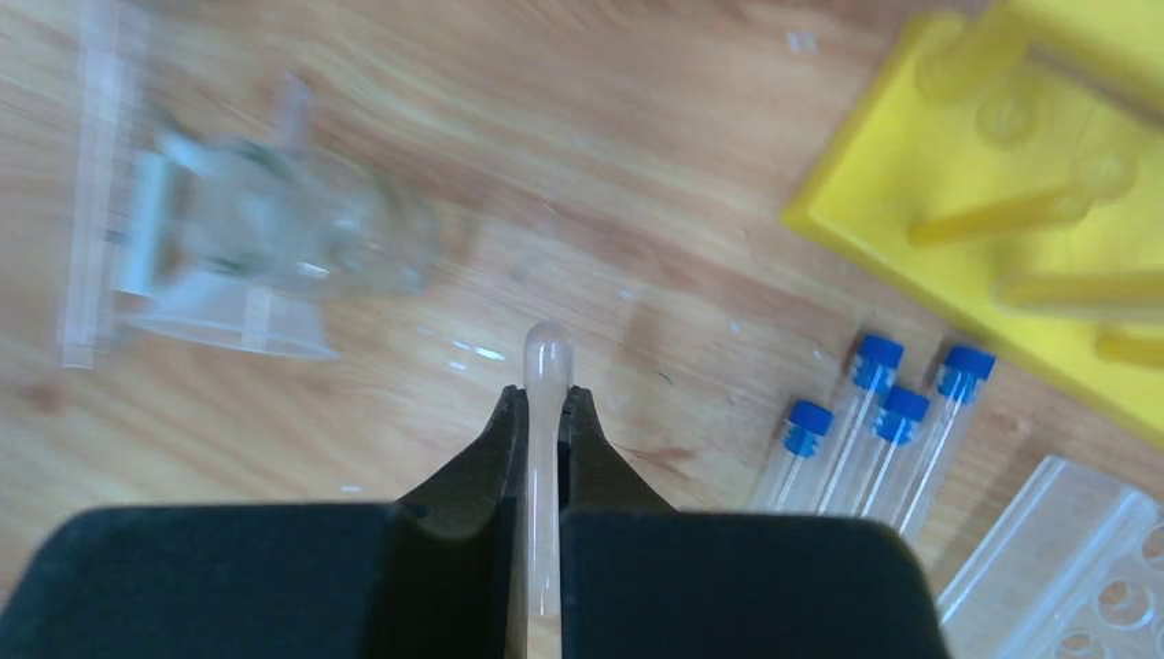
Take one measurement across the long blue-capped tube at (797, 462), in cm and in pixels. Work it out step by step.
Actual size ≈ 1.5 cm
Edge pixels: (771, 452), (812, 469)
Apparent size = √((812 - 771)² + (469 - 452)²) = 44 px
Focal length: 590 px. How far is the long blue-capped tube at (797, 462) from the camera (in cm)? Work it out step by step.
Depth = focal length × actual size / apparent size = 590 × 1.5 / 44 = 20.1 cm
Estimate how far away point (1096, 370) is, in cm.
17.7
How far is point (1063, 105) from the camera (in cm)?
17.3
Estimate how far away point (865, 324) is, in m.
0.198
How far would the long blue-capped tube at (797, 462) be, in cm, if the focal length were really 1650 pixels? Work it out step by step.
Depth = focal length × actual size / apparent size = 1650 × 1.5 / 44 = 56.2 cm
